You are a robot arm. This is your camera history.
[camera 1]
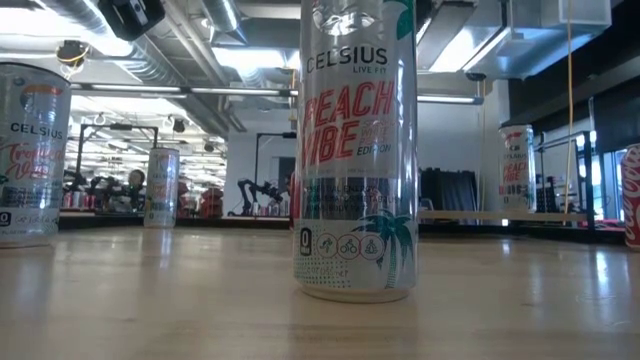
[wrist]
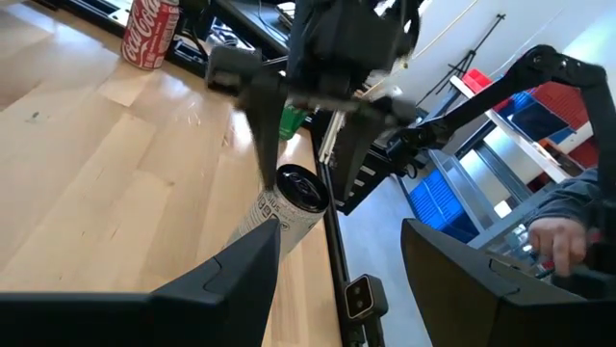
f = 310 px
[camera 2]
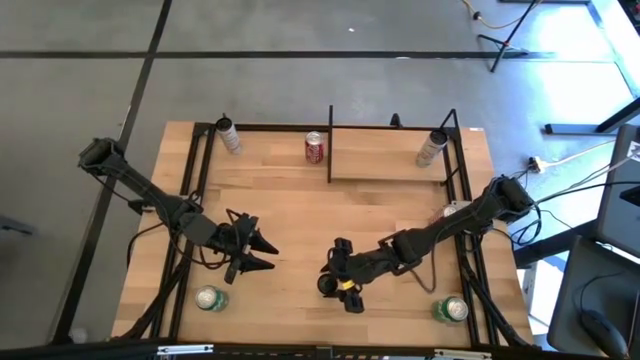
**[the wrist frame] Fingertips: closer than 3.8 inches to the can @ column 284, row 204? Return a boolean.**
False

